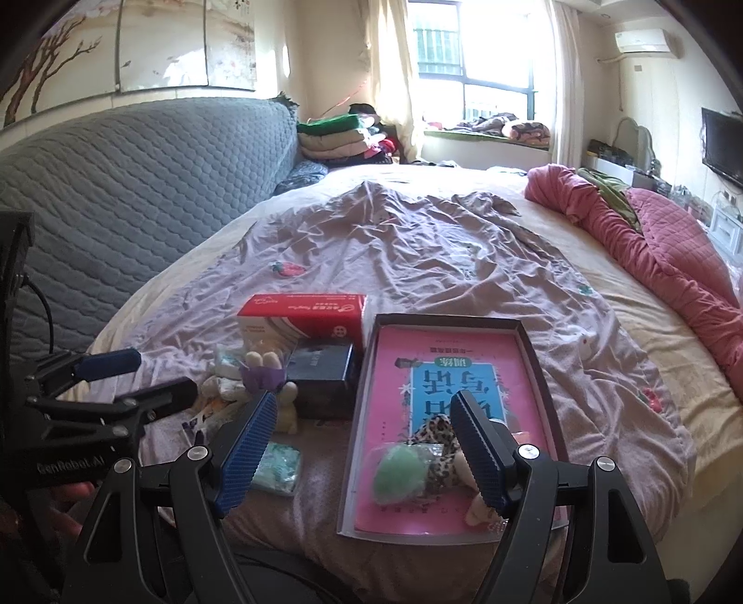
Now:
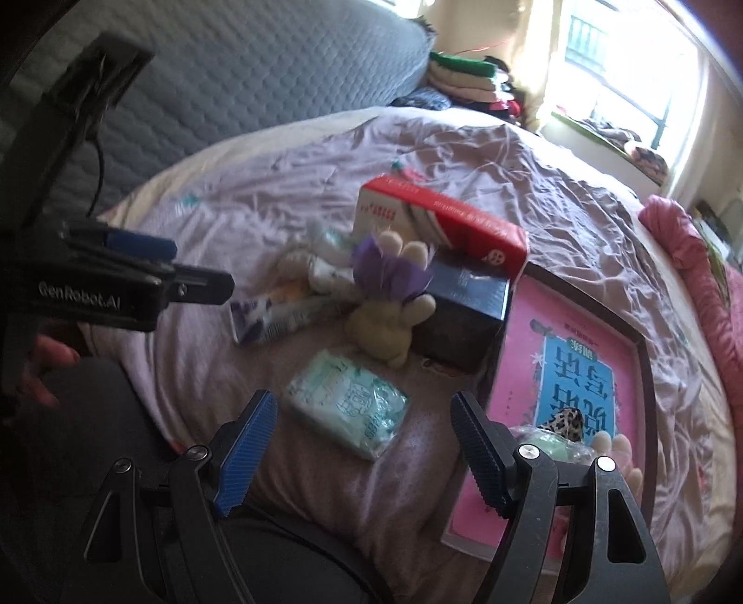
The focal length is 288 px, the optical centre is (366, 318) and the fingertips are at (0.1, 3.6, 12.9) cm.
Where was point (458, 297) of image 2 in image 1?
[310, 375]
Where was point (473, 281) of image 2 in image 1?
[322, 359]
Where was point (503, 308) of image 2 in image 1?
[344, 370]
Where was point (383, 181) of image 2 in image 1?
[251, 304]
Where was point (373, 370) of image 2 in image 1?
[274, 440]
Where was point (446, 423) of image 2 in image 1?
[340, 459]
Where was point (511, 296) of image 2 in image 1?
[363, 352]
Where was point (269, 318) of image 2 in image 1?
[205, 427]
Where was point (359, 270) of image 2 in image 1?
[244, 382]
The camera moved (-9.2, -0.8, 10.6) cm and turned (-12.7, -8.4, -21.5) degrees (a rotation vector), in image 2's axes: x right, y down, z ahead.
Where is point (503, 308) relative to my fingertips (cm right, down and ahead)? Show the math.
Same point in image 1: (344, 370)
Lens distortion: too large to triangulate
Depth by eye ≈ 20.5 cm
Right of the camera ≈ 10.6 cm
Down from the camera ≈ -0.8 cm
From the fingertips = (right, down, depth) − fingertips = (10.6, -0.8, 20.5) − (0.1, 3.6, 12.9) = (10.5, -4.4, 7.6) cm
Between the fingers? no
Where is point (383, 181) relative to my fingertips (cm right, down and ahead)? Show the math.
Same point in image 1: (251, 304)
Lens distortion: too large to triangulate
Depth by eye ≈ 28.5 cm
Right of the camera ≈ 1.8 cm
Down from the camera ≈ -14.7 cm
From the fingertips = (right, down, depth) − fingertips = (1.8, -14.7, 28.5) − (0.1, 3.6, 12.9) = (1.7, -18.3, 15.6) cm
Between the fingers? no
